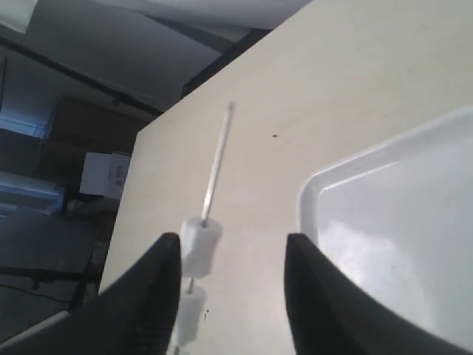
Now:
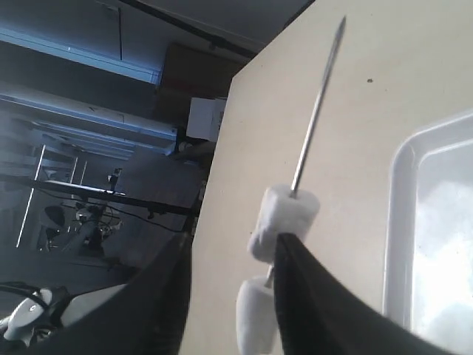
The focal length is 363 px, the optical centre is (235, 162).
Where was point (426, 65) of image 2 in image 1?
[316, 124]
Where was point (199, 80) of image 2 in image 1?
[93, 136]
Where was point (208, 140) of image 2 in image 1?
[104, 197]
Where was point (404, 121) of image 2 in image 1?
[304, 166]
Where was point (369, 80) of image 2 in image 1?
[274, 136]
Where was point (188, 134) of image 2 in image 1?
[81, 190]
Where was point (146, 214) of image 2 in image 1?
[29, 284]
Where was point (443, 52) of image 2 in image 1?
[327, 114]
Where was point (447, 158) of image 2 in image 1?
[339, 191]
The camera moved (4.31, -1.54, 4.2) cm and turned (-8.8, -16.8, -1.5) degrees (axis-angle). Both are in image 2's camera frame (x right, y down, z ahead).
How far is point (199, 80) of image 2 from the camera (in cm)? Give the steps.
Match in image 1: (93, 136)
Lens distortion: small
Corrected for the turn = (93, 136) rotated by (8.8, 16.8, 1.5) degrees = (206, 80)
Disparity in x = 206 - 199 = 7 px, too small to triangulate
Estimated depth ~ 203.7 cm
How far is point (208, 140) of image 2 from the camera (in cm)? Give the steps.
Match in image 1: (104, 197)
Lens distortion: small
Corrected for the turn = (104, 197) rotated by (8.8, 16.8, 1.5) degrees = (216, 138)
Disparity in x = 216 - 208 = 8 px, too small to triangulate
Estimated depth ~ 185.2 cm
